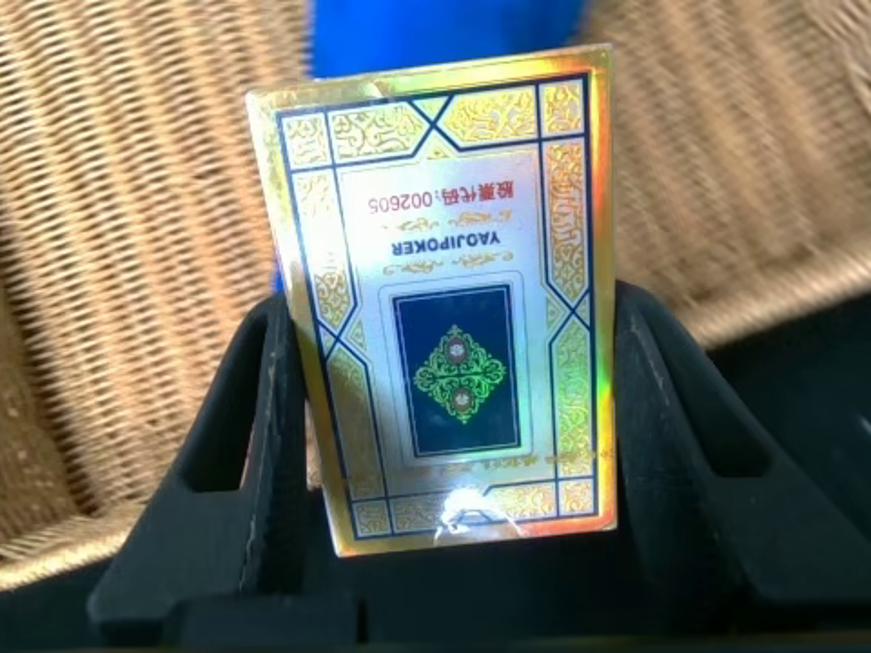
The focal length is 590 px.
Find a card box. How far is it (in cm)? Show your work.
Pixel: (450, 309)
Endpoints: (428, 68), (487, 539)
Span in pixels = sqrt((487 - 428)^2 + (539 - 68)^2) = 475 px
True span ≈ 9.1 cm
Distance = focal length * true span / span in pixels = 590 * 9.1 / 475 = 11.3 cm
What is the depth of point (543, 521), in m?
0.119
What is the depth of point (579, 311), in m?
0.106
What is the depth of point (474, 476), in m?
0.116
